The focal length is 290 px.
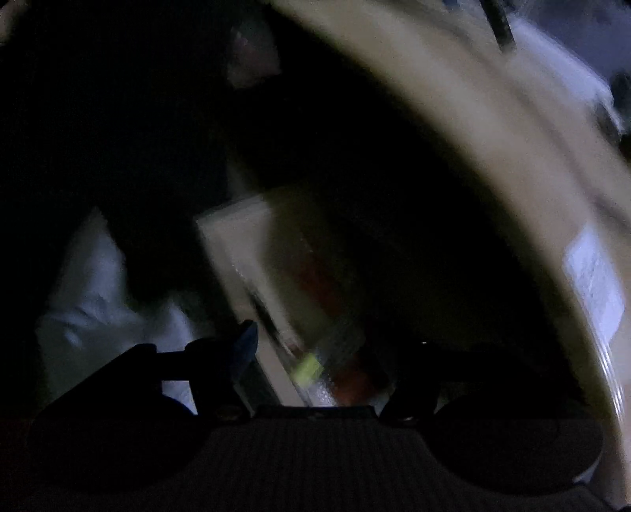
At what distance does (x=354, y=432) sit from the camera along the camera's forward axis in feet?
0.163

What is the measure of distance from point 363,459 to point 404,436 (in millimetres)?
10

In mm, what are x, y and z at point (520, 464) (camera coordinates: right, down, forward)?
(37, 37, 33)

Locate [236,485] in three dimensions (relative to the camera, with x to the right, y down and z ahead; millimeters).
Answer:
(-13, 37, 35)

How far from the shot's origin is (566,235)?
10.8 cm

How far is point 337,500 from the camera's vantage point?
3.3cm

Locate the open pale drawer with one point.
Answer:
(237, 244)

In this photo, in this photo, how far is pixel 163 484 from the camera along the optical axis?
32mm

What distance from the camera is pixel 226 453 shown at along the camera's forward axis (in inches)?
1.67

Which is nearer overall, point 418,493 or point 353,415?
point 418,493

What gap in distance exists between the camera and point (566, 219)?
11.4cm

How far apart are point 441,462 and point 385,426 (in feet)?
0.048

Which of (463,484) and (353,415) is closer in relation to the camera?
(463,484)

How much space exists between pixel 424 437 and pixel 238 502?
0.036m

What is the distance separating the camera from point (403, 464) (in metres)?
0.040

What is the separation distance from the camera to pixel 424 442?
0.147 feet
